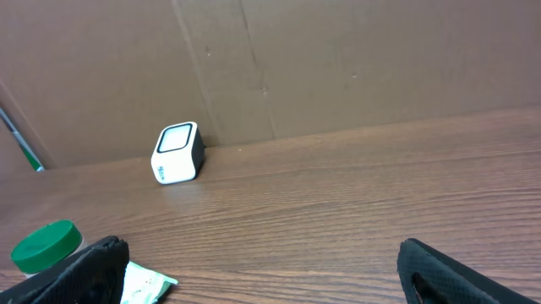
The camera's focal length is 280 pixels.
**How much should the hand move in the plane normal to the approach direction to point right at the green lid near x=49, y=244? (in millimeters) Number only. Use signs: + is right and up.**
(-258, -162)

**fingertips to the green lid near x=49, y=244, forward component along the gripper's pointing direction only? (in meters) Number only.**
0.171

